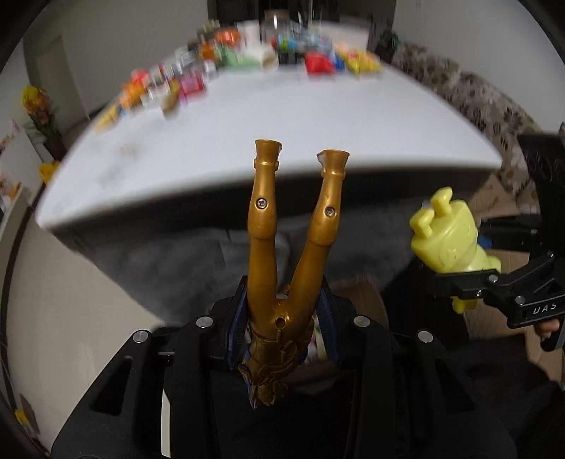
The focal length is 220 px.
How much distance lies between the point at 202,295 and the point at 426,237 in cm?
37.9

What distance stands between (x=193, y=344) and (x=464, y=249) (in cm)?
15.8

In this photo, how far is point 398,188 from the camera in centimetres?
21.4

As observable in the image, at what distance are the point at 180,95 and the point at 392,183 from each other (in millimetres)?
327

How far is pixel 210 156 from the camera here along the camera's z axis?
0.186 metres

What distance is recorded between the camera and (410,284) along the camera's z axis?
0.408 m

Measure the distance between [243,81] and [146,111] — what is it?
6.99 inches

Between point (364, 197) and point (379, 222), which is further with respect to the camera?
point (379, 222)

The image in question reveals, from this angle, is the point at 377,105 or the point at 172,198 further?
the point at 377,105

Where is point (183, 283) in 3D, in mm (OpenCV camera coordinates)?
(-170, 92, 331)

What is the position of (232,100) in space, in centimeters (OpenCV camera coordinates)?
(-7.3, -18.1, 26.2)

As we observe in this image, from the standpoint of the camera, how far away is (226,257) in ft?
0.928

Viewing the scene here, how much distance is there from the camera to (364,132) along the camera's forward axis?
21.6 centimetres

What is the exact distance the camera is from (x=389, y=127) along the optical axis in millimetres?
230

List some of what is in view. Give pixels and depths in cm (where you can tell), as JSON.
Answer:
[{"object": "cardboard box", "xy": [509, 254]}, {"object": "white table", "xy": [283, 116], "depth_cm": 23.0}]

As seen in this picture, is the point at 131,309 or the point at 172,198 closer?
the point at 172,198

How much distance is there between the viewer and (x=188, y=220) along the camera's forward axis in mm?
197

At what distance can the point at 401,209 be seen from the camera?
11.28 inches
